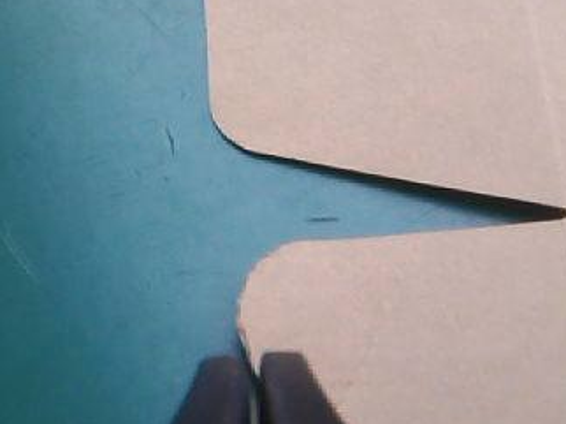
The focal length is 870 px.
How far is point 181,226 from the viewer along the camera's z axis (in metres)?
0.25

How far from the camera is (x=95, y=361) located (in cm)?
23.7

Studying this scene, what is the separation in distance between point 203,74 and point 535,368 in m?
0.13

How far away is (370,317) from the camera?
0.24m

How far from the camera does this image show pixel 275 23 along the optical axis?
277mm

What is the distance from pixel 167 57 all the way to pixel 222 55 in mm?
17

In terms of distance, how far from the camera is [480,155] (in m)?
0.26

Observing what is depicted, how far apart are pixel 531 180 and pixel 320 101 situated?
6.6 cm

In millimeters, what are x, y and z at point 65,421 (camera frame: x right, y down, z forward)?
(-58, 56, 231)

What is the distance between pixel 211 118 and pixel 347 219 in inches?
2.04

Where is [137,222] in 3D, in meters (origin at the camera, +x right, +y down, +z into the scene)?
(-0.042, 0.003, 0.252)

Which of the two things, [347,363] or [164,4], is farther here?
[164,4]

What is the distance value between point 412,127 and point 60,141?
10.6 centimetres

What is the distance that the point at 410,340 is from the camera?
0.771 feet

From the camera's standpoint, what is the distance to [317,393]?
102 mm

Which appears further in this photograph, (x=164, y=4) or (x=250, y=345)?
(x=164, y=4)

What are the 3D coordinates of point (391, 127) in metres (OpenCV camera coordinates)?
(0.033, -0.026, 0.264)

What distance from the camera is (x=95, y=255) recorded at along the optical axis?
0.813 feet

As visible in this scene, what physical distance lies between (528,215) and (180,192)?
3.96 inches

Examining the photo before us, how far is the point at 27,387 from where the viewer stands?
23.4 centimetres
